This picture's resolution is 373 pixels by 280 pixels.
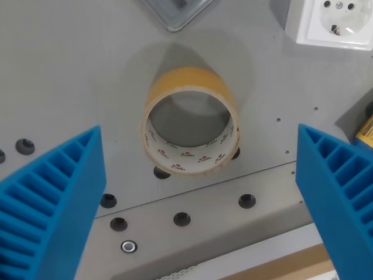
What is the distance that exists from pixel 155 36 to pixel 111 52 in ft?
0.14

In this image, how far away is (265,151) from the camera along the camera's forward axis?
0.48 metres

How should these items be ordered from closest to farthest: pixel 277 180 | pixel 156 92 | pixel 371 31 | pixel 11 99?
pixel 371 31 → pixel 156 92 → pixel 11 99 → pixel 277 180

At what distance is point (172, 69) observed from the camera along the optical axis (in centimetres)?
43.9

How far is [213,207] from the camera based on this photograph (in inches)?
19.93

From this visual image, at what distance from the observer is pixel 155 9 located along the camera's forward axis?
1.318 ft

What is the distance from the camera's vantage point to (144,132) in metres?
0.42

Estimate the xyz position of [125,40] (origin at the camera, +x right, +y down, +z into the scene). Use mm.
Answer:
(-54, -86, 427)

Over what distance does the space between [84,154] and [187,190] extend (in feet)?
1.21

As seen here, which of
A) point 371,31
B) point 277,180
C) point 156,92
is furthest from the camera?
point 277,180

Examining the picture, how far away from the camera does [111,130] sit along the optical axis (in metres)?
0.47

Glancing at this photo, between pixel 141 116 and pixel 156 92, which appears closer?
pixel 156 92

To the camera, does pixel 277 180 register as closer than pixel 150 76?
No

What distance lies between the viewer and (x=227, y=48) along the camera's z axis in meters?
0.43

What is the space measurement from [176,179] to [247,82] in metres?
0.12

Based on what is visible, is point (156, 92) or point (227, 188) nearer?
point (156, 92)

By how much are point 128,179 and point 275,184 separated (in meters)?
0.15

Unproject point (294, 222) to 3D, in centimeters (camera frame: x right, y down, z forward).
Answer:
(11.3, 8.7, 51.5)

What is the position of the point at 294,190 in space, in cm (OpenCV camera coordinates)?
(11.0, 5.2, 49.7)

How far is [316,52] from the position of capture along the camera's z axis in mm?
434

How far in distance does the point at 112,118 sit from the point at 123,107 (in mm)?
16

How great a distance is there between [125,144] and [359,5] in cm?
24.2

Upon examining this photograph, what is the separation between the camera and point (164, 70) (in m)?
0.44
